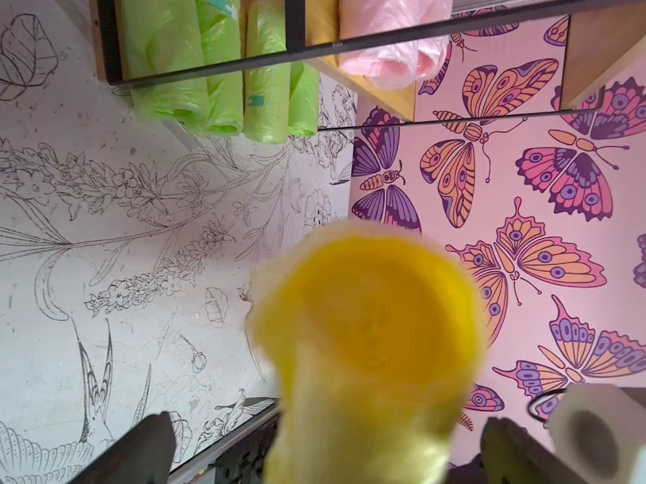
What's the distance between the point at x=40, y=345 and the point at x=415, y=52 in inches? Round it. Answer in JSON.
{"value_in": 12}
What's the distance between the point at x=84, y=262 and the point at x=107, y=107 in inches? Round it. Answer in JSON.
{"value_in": 4}
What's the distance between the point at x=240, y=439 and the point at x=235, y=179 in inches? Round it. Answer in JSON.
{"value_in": 12}
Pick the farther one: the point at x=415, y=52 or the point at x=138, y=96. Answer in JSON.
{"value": "point at x=138, y=96"}
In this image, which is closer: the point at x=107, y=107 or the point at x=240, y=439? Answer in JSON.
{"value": "point at x=107, y=107"}
